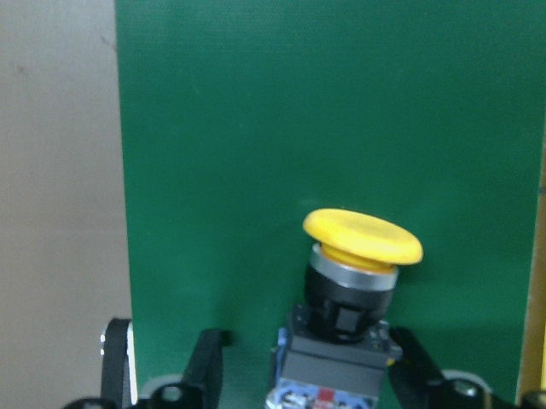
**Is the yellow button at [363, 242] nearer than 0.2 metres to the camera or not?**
yes

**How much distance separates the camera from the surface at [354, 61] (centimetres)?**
13.6 centimetres

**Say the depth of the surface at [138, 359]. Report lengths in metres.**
0.153 metres

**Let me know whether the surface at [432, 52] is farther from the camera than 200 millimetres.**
no

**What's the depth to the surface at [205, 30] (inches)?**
5.3 inches

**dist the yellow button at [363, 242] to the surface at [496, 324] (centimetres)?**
7.4 centimetres

